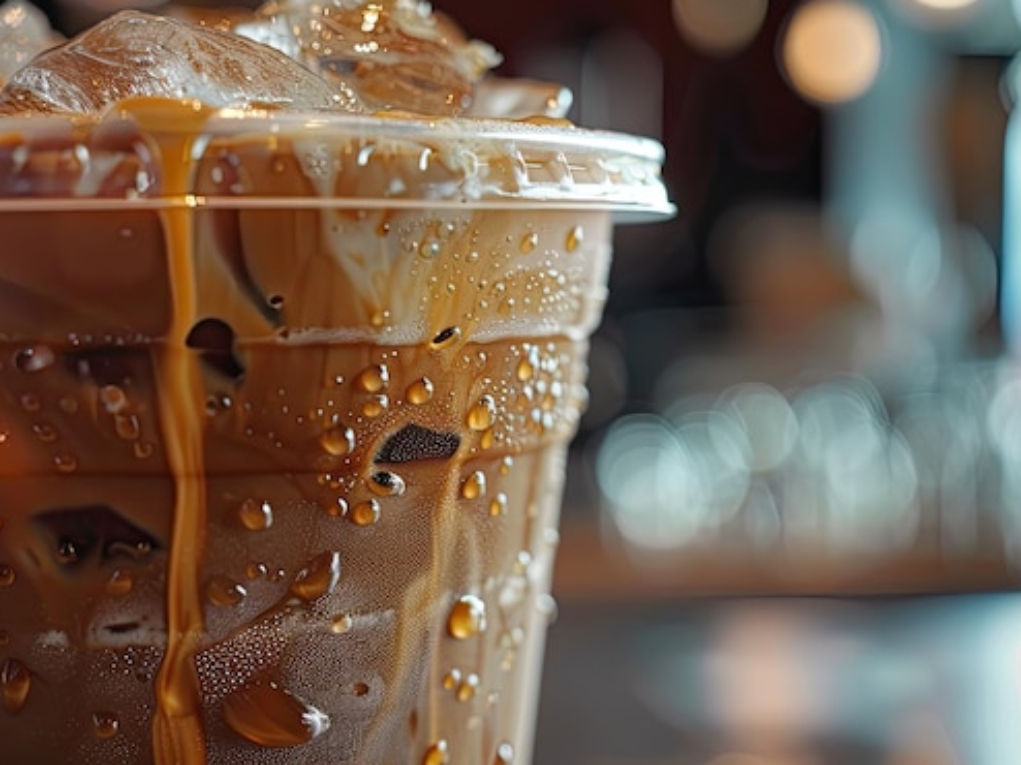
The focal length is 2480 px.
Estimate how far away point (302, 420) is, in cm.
23.1
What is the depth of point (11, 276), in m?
0.229
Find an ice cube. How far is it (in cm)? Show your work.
Position in the image: (166, 69)
Edges: (21, 69), (348, 94)
Size in pixels = √((348 - 21)² + (94 - 69)²) = 328 px
Physical size ≈ 3.1 cm
Distance = focal length · physical size / size in pixels = 2480 · 3.1 / 328 = 23.4 cm
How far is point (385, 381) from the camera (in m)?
0.233
